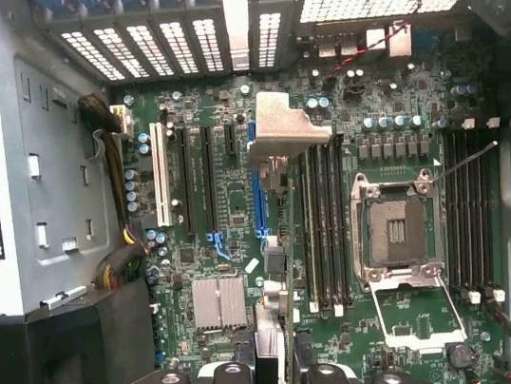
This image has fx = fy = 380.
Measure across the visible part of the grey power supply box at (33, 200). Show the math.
Real size ≈ 16.0 cm
Endpoints: (33, 28), (33, 309)
Size in pixels = 309 - 28 = 281 px
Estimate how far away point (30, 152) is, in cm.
20.3
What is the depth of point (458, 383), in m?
0.331
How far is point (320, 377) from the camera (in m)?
0.106
